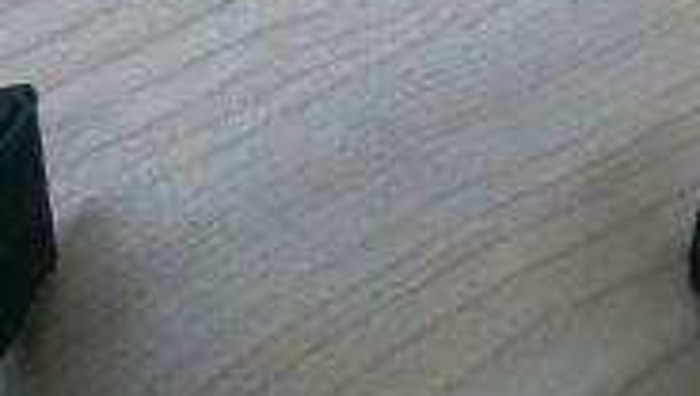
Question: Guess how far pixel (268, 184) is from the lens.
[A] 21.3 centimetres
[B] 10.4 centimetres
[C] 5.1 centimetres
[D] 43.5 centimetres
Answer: B

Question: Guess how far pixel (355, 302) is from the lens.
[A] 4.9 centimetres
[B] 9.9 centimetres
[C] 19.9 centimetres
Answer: B

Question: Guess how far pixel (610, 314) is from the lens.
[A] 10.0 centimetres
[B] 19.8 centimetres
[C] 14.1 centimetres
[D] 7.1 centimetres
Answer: A

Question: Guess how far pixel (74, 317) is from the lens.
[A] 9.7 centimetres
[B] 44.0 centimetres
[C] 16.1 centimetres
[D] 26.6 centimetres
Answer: A

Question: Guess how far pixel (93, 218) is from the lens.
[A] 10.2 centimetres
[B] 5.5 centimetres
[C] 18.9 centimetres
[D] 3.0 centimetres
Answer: A

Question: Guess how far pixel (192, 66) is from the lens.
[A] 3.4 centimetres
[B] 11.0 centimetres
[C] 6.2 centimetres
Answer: B

